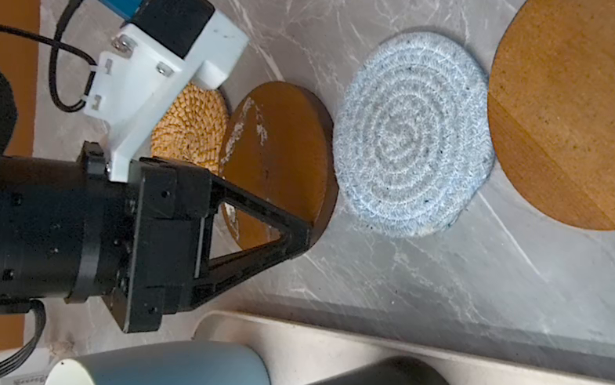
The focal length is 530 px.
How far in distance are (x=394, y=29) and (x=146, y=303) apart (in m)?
0.181

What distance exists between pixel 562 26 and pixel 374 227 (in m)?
0.140

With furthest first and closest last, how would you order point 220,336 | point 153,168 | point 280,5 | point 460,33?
point 220,336, point 280,5, point 460,33, point 153,168

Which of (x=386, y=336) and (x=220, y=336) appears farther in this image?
(x=220, y=336)

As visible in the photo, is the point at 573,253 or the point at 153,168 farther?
the point at 153,168

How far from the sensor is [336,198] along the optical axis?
1.071 feet

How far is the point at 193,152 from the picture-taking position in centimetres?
43.7

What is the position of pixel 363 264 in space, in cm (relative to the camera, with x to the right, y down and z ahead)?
(3.5, 3.9, 30.9)

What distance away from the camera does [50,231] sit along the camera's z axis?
0.246m

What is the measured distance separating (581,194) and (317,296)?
7.19 inches

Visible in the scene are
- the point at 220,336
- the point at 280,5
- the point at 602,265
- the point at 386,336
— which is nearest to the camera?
the point at 602,265

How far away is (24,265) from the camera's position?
0.244m

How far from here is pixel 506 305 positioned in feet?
0.779

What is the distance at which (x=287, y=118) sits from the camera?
0.346 meters

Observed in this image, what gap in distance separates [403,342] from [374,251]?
0.054 m

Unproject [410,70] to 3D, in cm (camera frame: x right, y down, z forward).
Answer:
(5.7, -6.2, 28.1)

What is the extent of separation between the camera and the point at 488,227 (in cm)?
24.7

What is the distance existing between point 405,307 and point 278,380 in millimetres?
114

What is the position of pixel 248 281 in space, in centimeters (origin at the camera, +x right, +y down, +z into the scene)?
(-3.5, 5.8, 38.9)

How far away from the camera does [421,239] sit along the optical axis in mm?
277

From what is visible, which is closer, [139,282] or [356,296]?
[139,282]

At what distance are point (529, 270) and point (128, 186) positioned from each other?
0.598 feet

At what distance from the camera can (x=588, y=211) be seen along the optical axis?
0.198 meters
